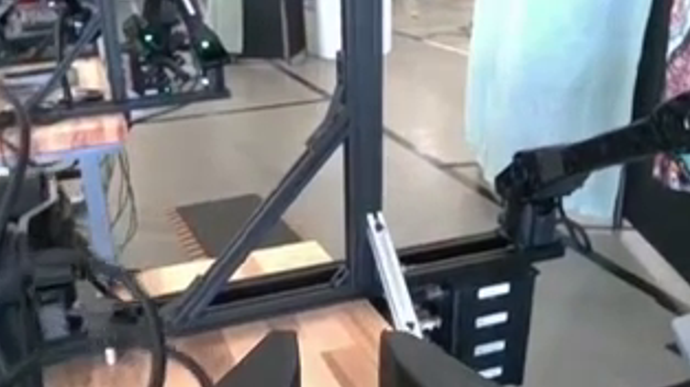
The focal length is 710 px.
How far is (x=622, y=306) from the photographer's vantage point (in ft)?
8.336

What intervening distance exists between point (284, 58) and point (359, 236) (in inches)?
206.63

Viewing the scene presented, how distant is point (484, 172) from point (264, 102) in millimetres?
2017

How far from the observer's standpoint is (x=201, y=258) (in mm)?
2834

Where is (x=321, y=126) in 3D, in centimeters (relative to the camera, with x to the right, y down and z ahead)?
(-2.7, -7.3, 79.5)

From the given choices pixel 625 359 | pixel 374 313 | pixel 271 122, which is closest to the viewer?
pixel 374 313

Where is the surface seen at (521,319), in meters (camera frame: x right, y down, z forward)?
(0.232, 0.169, 0.957)

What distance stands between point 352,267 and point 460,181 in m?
2.811

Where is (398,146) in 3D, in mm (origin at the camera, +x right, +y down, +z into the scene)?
(295, -263, 4132)

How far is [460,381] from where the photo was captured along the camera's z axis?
0.283 feet

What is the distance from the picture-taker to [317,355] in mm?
761

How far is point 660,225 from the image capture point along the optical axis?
2.707 meters

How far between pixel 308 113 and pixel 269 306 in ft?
13.355

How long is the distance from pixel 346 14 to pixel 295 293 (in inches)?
12.87

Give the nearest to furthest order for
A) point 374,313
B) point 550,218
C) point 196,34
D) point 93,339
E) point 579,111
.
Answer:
point 93,339 < point 374,313 < point 550,218 < point 196,34 < point 579,111

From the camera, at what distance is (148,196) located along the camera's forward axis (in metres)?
3.491

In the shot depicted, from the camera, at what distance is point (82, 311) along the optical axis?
2.513ft

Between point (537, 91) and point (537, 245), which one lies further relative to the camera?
point (537, 91)

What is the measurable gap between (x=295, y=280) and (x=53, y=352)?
0.977 ft

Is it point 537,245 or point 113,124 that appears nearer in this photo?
point 537,245

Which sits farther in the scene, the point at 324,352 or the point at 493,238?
the point at 493,238

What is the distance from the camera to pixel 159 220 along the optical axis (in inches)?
125.84

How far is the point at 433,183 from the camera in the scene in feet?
11.787
